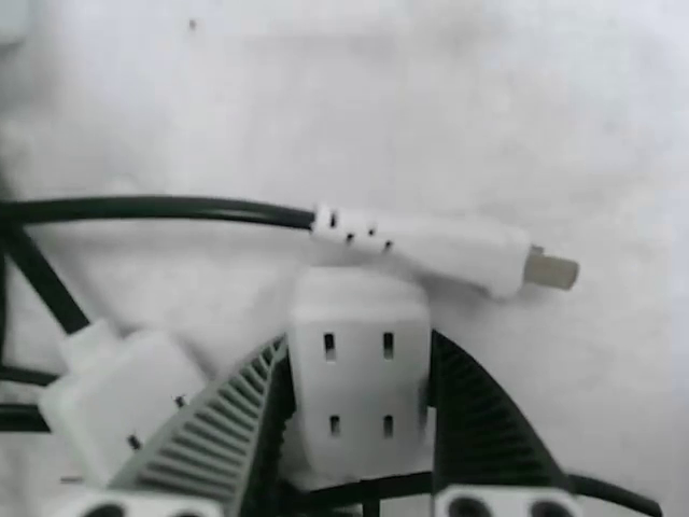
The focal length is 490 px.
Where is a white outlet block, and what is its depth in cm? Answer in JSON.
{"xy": [357, 372], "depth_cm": 9.9}
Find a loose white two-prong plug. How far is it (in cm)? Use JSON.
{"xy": [431, 246], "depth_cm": 9.8}
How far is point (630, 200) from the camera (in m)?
0.111
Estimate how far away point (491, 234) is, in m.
0.098
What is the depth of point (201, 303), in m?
0.124
